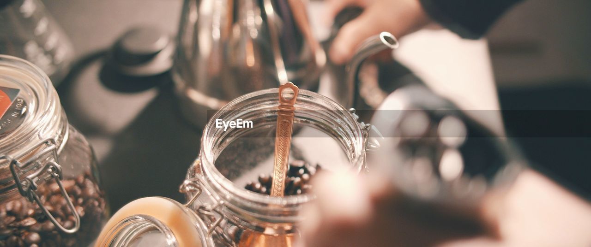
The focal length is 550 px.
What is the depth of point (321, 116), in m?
0.368
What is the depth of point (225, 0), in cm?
45.4
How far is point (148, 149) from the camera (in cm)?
51.5
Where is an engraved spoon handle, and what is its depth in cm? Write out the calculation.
Position in the image: (284, 137)
Endpoints: (276, 196), (289, 82)
Span in pixels = sqrt((289 - 276)^2 + (196 - 82)^2) = 115 px
Actual span: about 7.2 cm
Distance = focal length * actual span / span in pixels = 550 * 7.2 / 115 = 34.4 cm
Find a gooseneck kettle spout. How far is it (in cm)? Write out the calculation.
Position in the image: (362, 56)
Endpoints: (343, 103), (385, 32)
Span in pixels = sqrt((385 - 343)^2 + (103 - 32)^2) = 82 px
Actual span: about 6.5 cm
Distance = focal length * actual span / span in pixels = 550 * 6.5 / 82 = 43.6 cm
